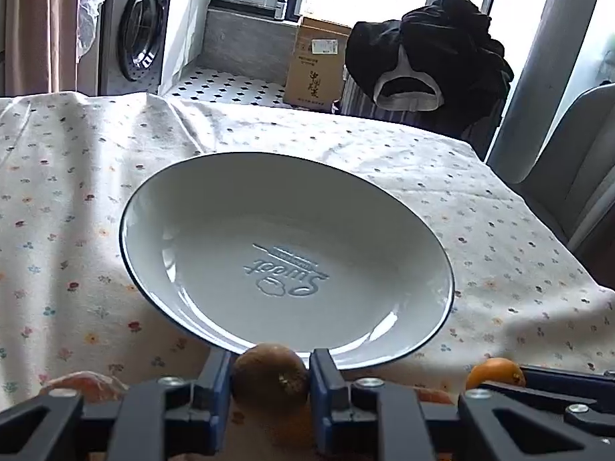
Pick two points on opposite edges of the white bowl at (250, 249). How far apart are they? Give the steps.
True size ≈ 20.6 cm
Edges: (119, 231), (453, 284)
Apparent size = √((453 − 119)² + (284 − 231)²) = 338 px
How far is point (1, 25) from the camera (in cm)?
99.4
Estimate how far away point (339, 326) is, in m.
0.299
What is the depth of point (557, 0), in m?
1.062
